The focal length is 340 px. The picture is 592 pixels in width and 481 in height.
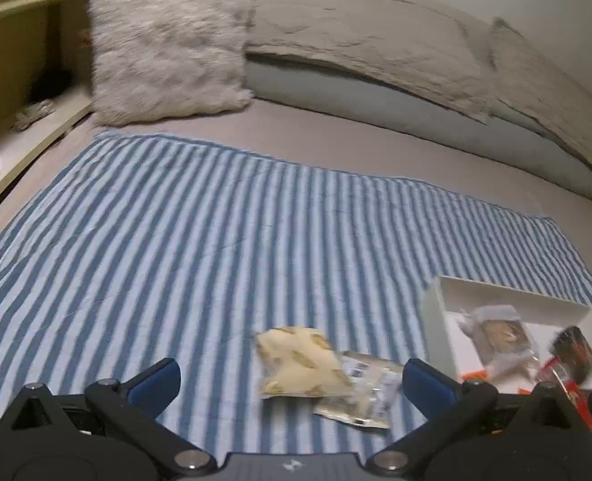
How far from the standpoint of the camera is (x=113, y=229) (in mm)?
343

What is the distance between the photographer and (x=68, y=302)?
0.258 metres

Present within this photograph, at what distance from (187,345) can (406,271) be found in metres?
0.273

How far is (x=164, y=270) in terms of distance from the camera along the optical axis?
1.080 ft

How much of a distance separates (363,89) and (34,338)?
0.828m

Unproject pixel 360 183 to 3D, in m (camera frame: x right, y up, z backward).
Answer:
(0.102, 0.092, -0.524)

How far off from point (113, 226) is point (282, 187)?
9.37 inches

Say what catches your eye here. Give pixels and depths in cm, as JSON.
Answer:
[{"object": "bed", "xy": [382, 148], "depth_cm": 71.8}, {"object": "pale foil packet", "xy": [364, 388], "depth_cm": 25.4}, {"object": "yellow snack bag", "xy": [298, 359], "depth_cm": 24.4}, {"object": "striped cloth", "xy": [211, 243], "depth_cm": 37.8}]

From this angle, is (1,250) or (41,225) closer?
(1,250)

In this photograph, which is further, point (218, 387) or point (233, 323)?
point (233, 323)

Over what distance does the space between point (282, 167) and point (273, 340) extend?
32.0 cm

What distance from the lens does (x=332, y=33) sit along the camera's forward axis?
715 millimetres

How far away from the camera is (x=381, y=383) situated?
25.8cm

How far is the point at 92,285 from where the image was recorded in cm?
28.2

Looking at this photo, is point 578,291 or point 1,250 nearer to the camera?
point 1,250

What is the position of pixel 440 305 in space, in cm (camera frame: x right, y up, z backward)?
(14.2, -6.0, -30.4)

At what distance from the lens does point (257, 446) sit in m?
0.219

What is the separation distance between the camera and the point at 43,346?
0.218 metres
